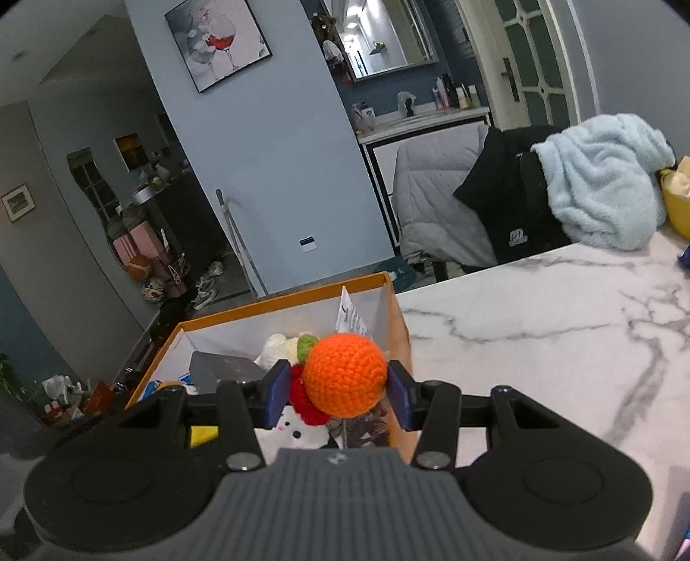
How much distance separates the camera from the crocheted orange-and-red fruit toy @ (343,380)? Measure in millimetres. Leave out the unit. 124
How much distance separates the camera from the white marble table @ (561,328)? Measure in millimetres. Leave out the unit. 322
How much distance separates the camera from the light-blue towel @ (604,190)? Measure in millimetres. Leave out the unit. 378
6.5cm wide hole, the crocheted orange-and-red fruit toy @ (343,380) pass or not yep
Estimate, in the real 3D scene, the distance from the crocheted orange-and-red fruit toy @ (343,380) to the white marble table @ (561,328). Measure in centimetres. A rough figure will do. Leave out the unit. 33
